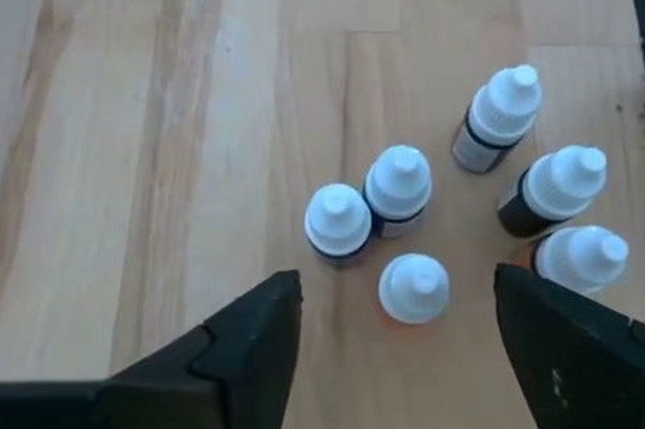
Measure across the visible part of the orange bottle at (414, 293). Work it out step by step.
Real span ≈ 1.7 cm
Edge pixels: (414, 253), (414, 324)
Span in pixels = 324 - 253 = 71 px
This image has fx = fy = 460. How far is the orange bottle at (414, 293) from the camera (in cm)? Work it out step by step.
Depth = focal length × real span / span in pixels = 460 × 1.7 / 71 = 11.0 cm
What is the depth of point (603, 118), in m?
0.16
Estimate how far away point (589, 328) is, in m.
0.07
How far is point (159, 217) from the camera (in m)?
0.15
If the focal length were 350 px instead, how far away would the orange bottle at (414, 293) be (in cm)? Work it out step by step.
Depth = focal length × real span / span in pixels = 350 × 1.7 / 71 = 8.4 cm
